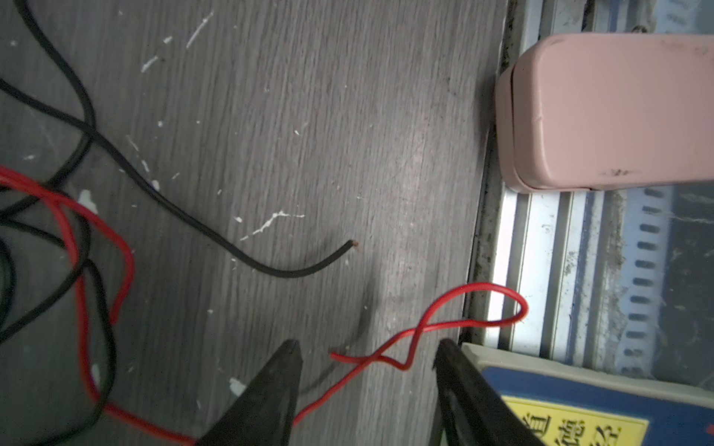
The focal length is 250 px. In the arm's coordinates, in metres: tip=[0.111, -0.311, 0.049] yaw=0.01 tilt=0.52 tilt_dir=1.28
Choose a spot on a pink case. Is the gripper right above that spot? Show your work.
Pink case: at (610, 111)
Going straight down, the gripper lands at: (352, 318)
Gap right in the picture ≈ 0.126 m
Gap up in the picture ≈ 0.099 m
Picture right, in the arm's axes = (cos(yaw), sin(yaw)) = (cos(0.01), sin(0.01)) = (1.000, 0.010)
Picture up, in the arm's axes = (-sin(yaw), cos(yaw)) = (-0.010, 1.000)
Move = gap right × picture right + gap up × picture up = 0.126 × (1.000, 0.010) + 0.099 × (-0.010, 1.000) = (0.125, 0.100) m
Goal = tip + move = (0.111, -0.311) + (0.125, 0.100) = (0.236, -0.211) m
Distance to move = √(0.125² + 0.100²) = 0.160 m
Lined up (within 0.02 m)? 0.160 ≥ 0.02, so no
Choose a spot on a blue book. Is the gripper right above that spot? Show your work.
Blue book: at (579, 406)
Going straight down, the gripper lands at: (352, 318)
Gap right in the picture ≈ 0.120 m
Gap up in the picture ≈ -0.044 m
Picture right, in the arm's axes = (cos(yaw), sin(yaw)) = (cos(0.01), sin(0.01)) = (1.000, 0.010)
Picture up, in the arm's axes = (-sin(yaw), cos(yaw)) = (-0.010, 1.000)
Move = gap right × picture right + gap up × picture up = 0.120 × (1.000, 0.010) + (-0.044) × (-0.010, 1.000) = (0.120, -0.043) m
Goal = tip + move = (0.111, -0.311) + (0.120, -0.043) = (0.231, -0.354) m
Distance to move = √(0.120² + (-0.043)²) = 0.127 m
Lined up (within 0.02 m)? 0.127 ≥ 0.02, so no
